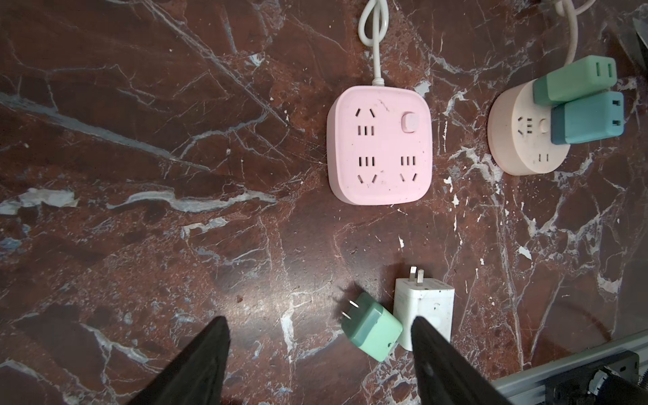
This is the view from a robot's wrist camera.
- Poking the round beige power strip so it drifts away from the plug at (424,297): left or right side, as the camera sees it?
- left
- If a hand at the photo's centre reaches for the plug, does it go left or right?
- right
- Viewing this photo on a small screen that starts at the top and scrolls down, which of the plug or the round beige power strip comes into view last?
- the plug
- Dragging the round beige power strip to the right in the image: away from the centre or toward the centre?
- away from the centre
